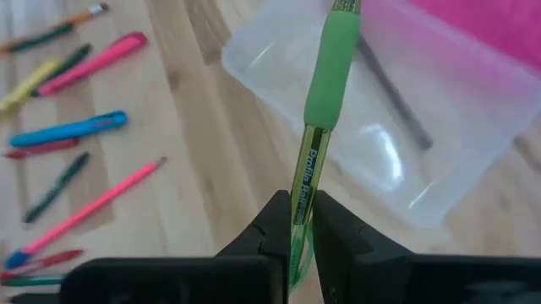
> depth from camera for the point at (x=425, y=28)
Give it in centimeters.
Around 21.4 cm
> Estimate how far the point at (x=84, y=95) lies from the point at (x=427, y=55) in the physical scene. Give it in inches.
Around 13.7 in
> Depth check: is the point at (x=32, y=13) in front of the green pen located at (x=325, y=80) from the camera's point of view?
No
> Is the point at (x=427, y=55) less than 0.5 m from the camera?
Yes
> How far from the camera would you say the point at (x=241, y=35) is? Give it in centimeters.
Around 27.7 cm
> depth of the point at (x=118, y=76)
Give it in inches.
Around 11.8 in
